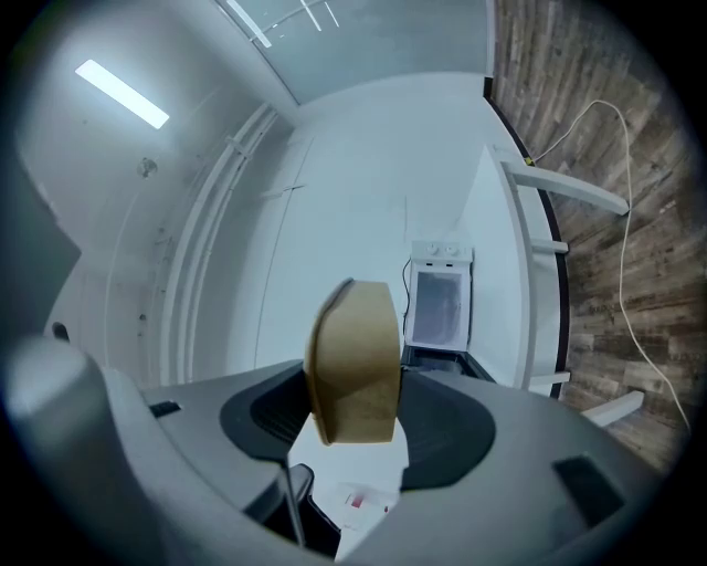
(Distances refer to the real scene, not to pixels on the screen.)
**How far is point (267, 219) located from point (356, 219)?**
1.10 m

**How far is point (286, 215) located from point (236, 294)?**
1.05 m

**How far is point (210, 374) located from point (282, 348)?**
1.47 m

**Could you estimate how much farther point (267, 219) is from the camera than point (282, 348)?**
0.42 m

